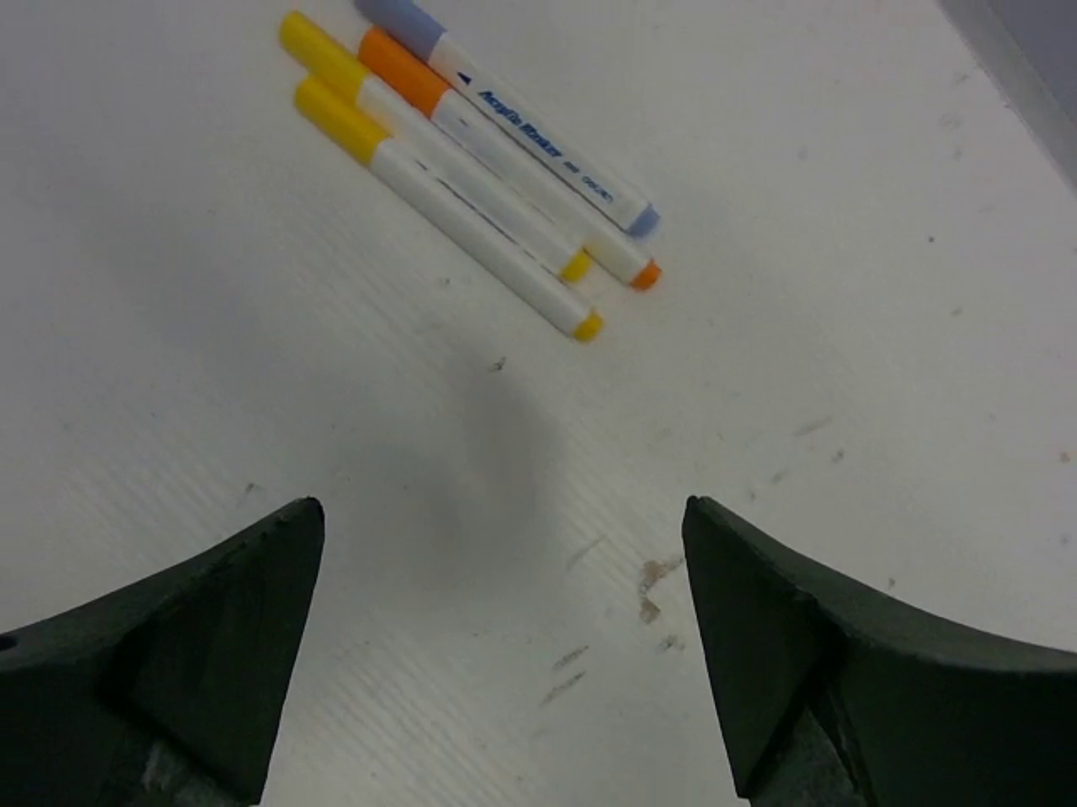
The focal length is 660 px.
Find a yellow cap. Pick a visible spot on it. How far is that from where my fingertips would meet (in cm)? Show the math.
Where the fingertips would meet: pixel (512, 517), depth ≈ 14.8 cm
Yellow cap: pixel (334, 116), depth ≈ 20.7 cm
Ahead = object depth − fingertip depth = 20.7 − 14.8 = 5.9 cm
Right of the fingertips ≈ -6.0 cm
Down from the fingertips ≈ -11.7 cm
Total distance = √(ahead² + right² + down²) = √(5.9² + (-6.0)² + (-11.7)²) = 14.4 cm
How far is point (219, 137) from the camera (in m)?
0.207
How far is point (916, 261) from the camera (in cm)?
25.2
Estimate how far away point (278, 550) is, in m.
0.120
